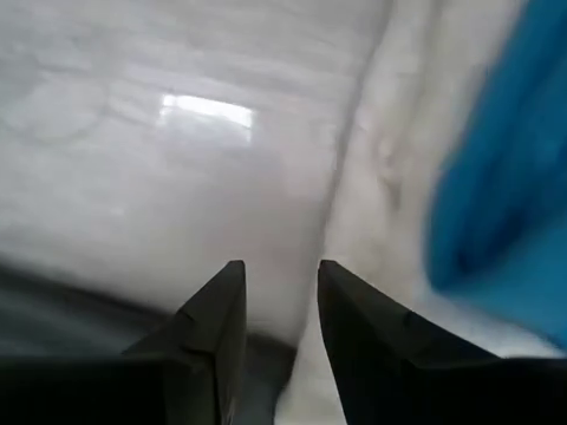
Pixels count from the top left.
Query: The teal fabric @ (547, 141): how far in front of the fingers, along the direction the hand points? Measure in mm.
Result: 62
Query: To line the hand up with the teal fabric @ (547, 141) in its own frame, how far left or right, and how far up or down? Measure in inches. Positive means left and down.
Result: (-4.5, -1.1)
